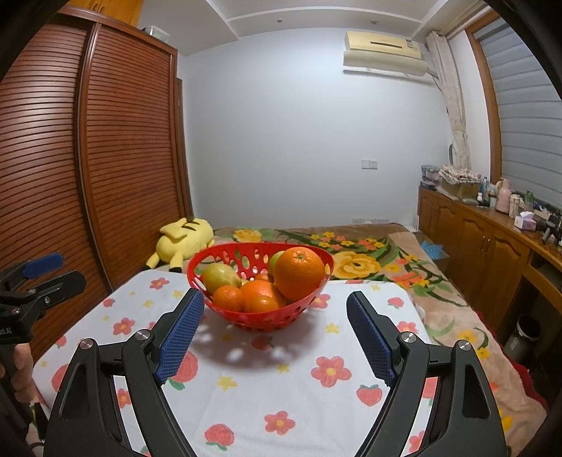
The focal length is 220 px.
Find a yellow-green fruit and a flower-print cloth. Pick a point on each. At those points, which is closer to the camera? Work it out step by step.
Yellow-green fruit: at (217, 275), depth: about 34.3 cm
Flower-print cloth: at (299, 389), depth: about 22.6 cm
Comparison: 22.6 < 34.3
Closer to the camera: flower-print cloth
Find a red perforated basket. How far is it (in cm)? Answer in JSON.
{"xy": [250, 257], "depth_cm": 46.6}
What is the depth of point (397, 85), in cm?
159.3
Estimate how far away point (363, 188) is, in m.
2.075
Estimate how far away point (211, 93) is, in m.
1.933
